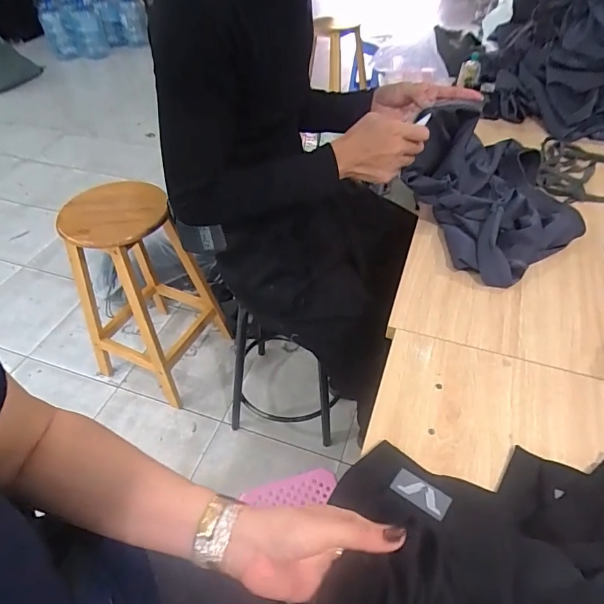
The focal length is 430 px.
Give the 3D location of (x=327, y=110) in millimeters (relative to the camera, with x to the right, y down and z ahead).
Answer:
(56, -424, 954)

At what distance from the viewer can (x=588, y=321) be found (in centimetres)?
62.6

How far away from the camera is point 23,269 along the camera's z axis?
176.6cm

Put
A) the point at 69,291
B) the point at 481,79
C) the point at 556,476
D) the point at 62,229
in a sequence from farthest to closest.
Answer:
1. the point at 69,291
2. the point at 481,79
3. the point at 62,229
4. the point at 556,476

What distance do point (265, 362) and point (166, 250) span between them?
1.759 feet

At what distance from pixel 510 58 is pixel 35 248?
78.32 inches

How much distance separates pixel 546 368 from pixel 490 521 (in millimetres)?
245

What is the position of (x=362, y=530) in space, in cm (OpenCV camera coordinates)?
(4.5, 16.8, 31.7)

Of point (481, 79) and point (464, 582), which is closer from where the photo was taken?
point (464, 582)

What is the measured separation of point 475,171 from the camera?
2.630 ft

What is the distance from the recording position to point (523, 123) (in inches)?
40.42

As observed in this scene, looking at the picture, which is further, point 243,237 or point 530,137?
point 530,137

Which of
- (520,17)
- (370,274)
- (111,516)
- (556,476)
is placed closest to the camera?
(111,516)

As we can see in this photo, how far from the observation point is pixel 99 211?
42.94 inches

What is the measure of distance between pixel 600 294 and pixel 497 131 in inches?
20.97

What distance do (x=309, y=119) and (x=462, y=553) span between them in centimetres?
92.3

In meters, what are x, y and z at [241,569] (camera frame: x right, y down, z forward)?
(-0.045, 0.199, 0.322)

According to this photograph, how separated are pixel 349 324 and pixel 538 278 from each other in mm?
324

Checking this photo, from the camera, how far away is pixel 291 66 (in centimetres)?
87.5

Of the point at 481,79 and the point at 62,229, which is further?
the point at 481,79

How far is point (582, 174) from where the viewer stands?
2.860 ft

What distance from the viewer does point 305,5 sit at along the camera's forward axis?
69.8 cm

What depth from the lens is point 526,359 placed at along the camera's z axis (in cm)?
58.3
